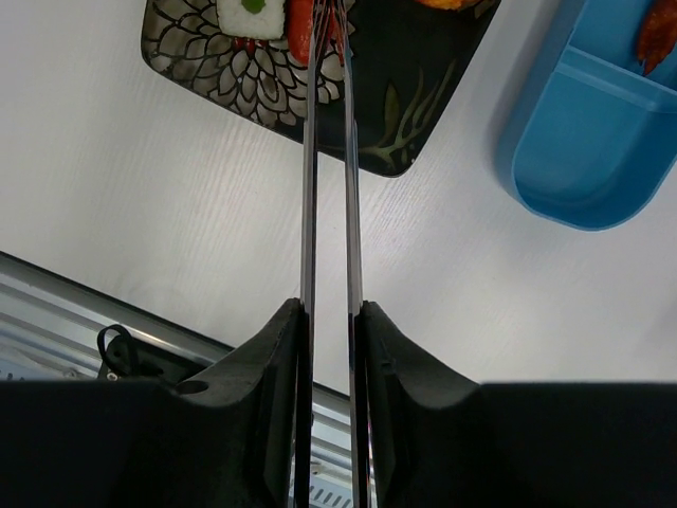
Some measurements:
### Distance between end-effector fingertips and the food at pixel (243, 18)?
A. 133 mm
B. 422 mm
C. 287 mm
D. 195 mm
D

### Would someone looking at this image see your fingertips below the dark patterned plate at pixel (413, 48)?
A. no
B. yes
B

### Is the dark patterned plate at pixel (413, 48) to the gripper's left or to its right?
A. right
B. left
A

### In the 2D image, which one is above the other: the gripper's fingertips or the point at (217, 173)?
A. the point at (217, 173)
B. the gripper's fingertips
A

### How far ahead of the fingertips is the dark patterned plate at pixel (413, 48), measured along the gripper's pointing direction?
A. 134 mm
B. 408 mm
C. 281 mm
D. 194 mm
D

